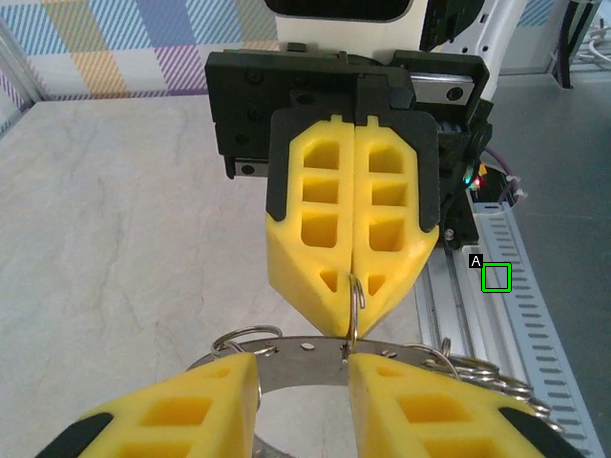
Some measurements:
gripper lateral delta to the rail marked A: right 22 cm
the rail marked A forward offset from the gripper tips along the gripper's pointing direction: 28 cm
